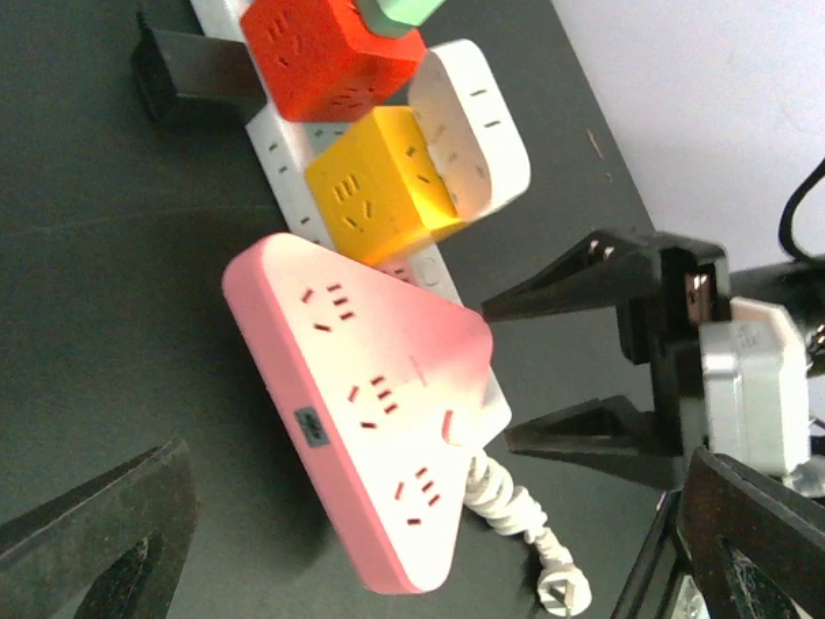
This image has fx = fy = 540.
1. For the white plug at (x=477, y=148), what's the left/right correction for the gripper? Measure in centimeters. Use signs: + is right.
+1.3
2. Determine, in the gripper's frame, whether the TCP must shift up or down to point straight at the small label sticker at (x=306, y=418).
down
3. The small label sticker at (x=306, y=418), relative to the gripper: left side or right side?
left
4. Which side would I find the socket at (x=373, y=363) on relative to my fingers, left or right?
left
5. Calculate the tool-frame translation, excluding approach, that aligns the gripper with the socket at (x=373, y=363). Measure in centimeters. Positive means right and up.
(-2.8, -4.9)
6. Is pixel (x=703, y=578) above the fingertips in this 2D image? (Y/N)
N
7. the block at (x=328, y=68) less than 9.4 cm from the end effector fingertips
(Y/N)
N
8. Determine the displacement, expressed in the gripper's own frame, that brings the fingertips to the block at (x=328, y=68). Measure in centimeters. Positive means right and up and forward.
(-5.2, +6.0, +18.8)
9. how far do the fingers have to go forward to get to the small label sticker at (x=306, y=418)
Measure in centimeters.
9.0
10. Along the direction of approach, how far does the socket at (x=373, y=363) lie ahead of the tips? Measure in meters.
0.115
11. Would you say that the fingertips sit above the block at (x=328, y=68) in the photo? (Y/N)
N
